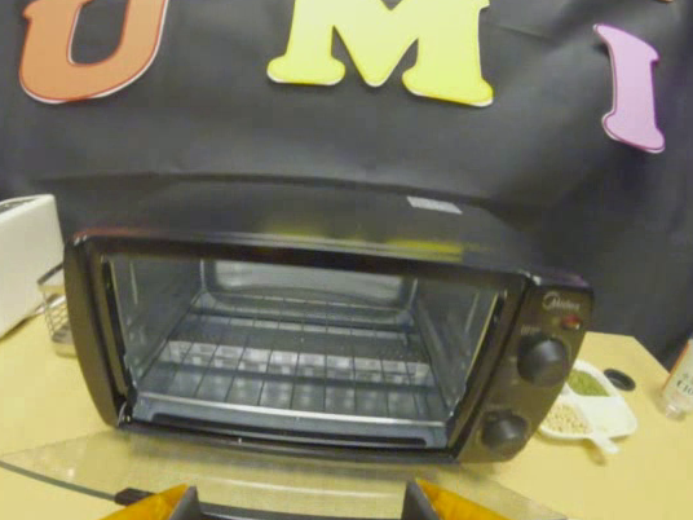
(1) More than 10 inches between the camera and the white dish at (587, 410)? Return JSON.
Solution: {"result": true}
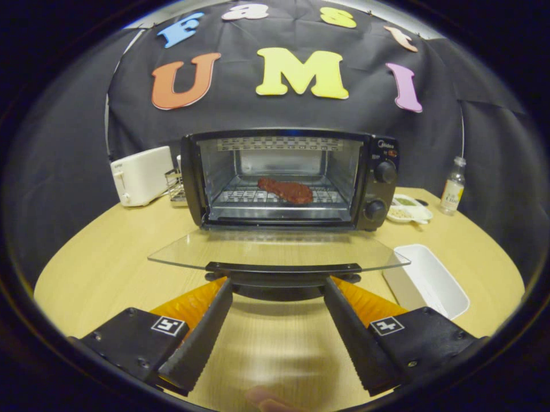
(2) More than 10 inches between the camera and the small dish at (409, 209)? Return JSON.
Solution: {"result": true}
